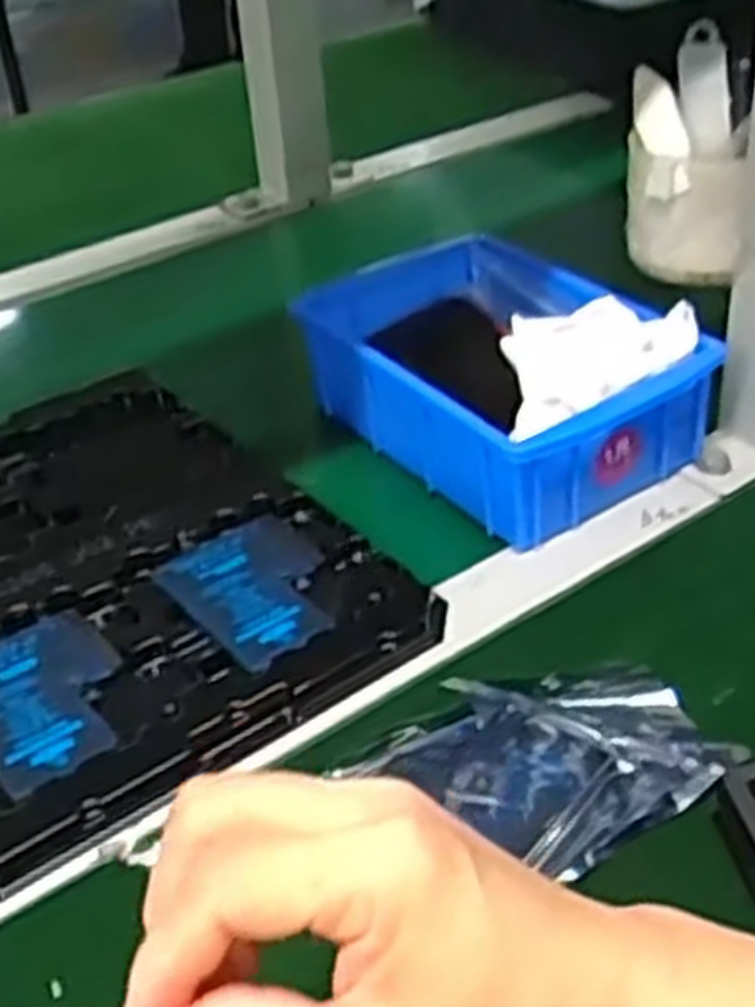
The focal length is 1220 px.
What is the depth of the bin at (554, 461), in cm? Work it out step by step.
Opposite edges: (303, 294), (681, 470)
Actual size ≈ 21.9 cm
Size in the image = √((681 − 303)² + (470 − 294)²) = 417 px
Depth = focal length × actual size ÷ size in the image = 1220 × 21.9 ÷ 417 = 64.1 cm
